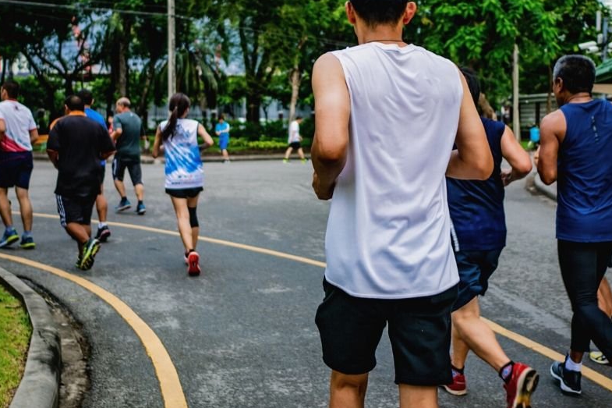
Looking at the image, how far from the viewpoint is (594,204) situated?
4.43 m

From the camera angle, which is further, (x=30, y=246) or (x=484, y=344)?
(x=30, y=246)

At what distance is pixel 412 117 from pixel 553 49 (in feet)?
92.0

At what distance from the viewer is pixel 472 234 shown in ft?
14.5

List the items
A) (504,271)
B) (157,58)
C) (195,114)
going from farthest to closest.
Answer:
1. (195,114)
2. (157,58)
3. (504,271)

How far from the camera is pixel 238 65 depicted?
53473 mm

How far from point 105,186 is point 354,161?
15.2 m

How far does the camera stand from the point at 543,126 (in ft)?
14.6

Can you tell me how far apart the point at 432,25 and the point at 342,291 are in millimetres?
26677

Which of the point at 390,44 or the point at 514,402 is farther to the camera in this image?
the point at 514,402

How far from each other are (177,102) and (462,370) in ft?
15.3

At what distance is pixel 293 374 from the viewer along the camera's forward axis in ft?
16.9

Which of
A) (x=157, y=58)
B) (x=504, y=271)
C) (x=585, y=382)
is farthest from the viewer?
(x=157, y=58)

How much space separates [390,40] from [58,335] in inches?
154

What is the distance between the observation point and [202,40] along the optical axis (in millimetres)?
39396

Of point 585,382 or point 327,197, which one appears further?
point 585,382

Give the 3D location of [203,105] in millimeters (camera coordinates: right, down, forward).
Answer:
(-5403, -5171, 44253)

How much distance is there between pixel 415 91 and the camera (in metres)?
2.60

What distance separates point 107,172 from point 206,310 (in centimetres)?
1636

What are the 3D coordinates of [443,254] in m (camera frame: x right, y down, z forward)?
(0.44, 0.16, 2.69)

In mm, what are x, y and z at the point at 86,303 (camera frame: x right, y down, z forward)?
(-1834, 833, 7172)

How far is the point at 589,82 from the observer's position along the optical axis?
446 cm

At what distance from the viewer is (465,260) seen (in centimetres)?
441
